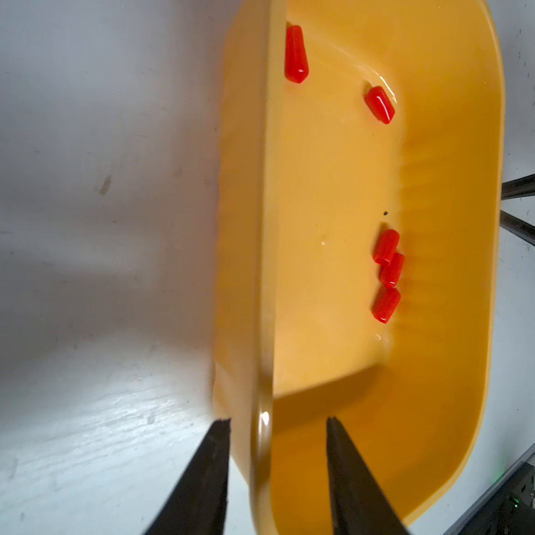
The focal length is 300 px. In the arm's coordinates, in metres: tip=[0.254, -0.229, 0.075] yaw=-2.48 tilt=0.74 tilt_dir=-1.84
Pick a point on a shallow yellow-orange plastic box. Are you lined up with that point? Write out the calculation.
Shallow yellow-orange plastic box: pixel (319, 168)
Where the gripper would land if it went straight down: (255, 412)
Offset right in the picture ~ 0.069 m
Offset up in the picture ~ 0.097 m
Picture right, in the arm's axes = (cos(yaw), sin(yaw)) = (cos(-2.48), sin(-2.48)) = (-0.789, -0.614)
Picture up, in the arm's axes = (-sin(yaw), cos(yaw)) = (0.614, -0.789)
Move = offset right * picture right + offset up * picture up = 0.069 * (-0.789, -0.614) + 0.097 * (0.614, -0.789) = (0.005, -0.119) m
New position = tip + move = (0.254, -0.229) + (0.005, -0.119) = (0.259, -0.348) m
Length of the move = sqrt(0.005**2 + (-0.119)**2) = 0.119 m
Lined up (within 0.02 m)? 0.119 >= 0.02, so no
